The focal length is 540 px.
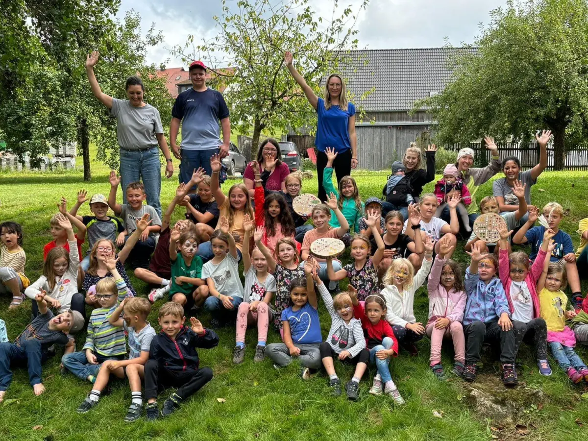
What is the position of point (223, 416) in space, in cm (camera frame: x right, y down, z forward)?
(-60, 169, 469)

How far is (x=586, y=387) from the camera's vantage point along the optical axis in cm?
485

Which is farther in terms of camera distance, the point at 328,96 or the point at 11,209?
the point at 11,209

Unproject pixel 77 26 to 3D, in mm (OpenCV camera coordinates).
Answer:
(-3535, -3168, 8992)

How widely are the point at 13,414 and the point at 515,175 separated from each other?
6.39 metres

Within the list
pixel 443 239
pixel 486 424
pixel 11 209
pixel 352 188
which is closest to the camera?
pixel 486 424

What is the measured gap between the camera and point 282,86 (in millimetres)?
12672

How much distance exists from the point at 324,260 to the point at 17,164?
2757 centimetres

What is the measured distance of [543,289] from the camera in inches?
218

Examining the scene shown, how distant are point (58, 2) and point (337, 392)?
7680 millimetres

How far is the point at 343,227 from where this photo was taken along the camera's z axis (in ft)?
21.5

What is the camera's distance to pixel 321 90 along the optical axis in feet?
59.4

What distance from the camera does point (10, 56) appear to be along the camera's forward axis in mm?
8576

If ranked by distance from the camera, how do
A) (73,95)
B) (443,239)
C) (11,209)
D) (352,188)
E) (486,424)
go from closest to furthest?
1. (486,424)
2. (443,239)
3. (352,188)
4. (11,209)
5. (73,95)

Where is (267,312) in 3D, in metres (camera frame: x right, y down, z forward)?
(-0.28, 0.97, 5.74)

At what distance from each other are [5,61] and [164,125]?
57.7 feet

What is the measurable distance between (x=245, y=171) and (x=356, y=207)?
164 cm

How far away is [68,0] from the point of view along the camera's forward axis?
346 inches

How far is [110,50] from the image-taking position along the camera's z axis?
10.3 meters

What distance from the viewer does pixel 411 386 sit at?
194 inches

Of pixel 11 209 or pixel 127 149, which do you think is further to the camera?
pixel 11 209

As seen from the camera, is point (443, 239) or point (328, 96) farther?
point (328, 96)

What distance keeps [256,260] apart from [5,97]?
20.8 feet
